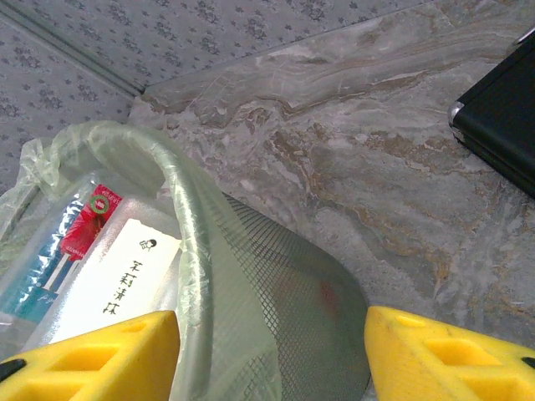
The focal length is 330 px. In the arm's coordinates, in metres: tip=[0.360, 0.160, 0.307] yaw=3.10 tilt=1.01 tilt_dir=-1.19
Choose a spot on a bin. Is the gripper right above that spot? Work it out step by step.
Bin: at (180, 196)
Spot straight below the gripper: (439, 341)
Gap right in the picture ≈ -0.049 m
Gap up in the picture ≈ 0.056 m
Picture right, in the arm's axes = (cos(yaw), sin(yaw)) = (cos(3.10), sin(3.10)) = (-0.999, 0.042)
Picture up, in the arm's axes = (-sin(yaw), cos(yaw)) = (-0.042, -0.999)
Move = gap right × picture right + gap up × picture up = -0.049 × (-0.999, 0.042) + 0.056 × (-0.042, -0.999) = (0.047, -0.058) m
Goal = tip + move = (0.360, 0.160) + (0.047, -0.058) = (0.407, 0.102) m
Distance to move = √(0.047² + (-0.058)²) = 0.075 m
Lined up (within 0.02 m)? 0.075 ≥ 0.02, so no
